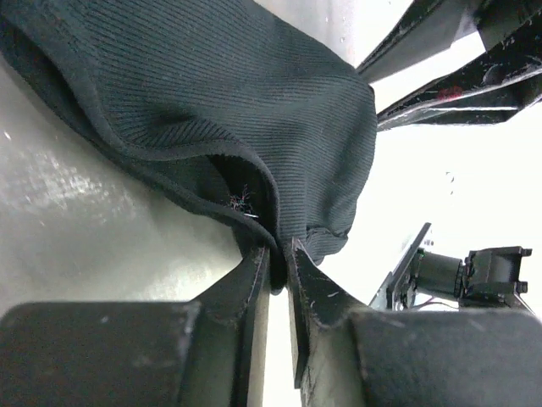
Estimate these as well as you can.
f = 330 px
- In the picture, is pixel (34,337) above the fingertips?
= no
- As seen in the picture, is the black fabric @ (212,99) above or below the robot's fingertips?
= above
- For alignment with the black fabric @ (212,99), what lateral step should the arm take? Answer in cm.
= left by 2.8
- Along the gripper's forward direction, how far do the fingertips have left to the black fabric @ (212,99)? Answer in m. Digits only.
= 0.040
